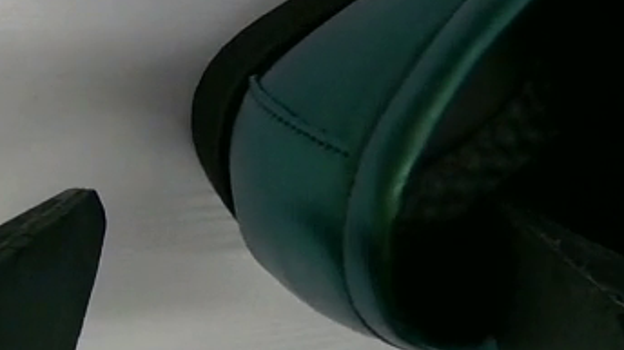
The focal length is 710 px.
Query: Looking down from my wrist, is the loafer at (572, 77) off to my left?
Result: No.
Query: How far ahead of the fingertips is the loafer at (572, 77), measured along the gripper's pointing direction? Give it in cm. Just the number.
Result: 6.0
